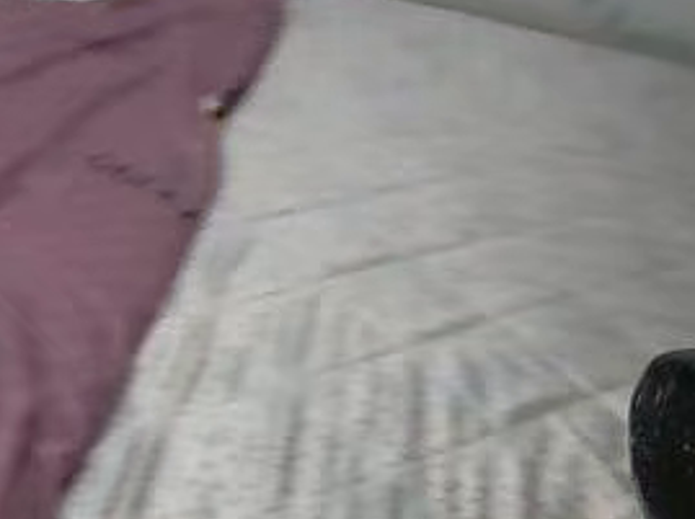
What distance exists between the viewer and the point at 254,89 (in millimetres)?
1079

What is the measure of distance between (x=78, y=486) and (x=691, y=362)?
1.729ft

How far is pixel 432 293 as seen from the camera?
823mm

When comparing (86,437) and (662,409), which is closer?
(662,409)

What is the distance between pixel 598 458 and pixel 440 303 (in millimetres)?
177

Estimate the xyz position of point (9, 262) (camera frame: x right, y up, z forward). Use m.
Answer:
(-0.229, -0.002, 0.690)

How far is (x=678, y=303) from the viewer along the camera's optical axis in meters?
0.892

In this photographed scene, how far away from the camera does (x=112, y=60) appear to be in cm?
99.4

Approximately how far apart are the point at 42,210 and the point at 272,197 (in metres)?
0.215

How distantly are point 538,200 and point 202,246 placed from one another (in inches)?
13.47

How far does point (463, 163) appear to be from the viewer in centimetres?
102.9

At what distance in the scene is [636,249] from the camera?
95.5cm

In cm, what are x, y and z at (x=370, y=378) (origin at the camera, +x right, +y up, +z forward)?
(1.4, -8.2, 71.8)

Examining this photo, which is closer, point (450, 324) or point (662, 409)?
point (662, 409)

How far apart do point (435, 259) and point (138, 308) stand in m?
0.268

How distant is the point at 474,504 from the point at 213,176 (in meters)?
0.379

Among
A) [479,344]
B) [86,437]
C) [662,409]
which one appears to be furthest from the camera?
[479,344]

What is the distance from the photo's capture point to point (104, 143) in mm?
856

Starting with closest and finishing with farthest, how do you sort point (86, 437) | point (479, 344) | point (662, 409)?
point (662, 409) → point (86, 437) → point (479, 344)

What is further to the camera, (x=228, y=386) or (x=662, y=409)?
(x=228, y=386)

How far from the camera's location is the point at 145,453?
2.008ft

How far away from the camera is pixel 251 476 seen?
61.4 cm

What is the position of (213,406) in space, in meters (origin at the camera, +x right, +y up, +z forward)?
(-0.086, -0.094, 0.658)
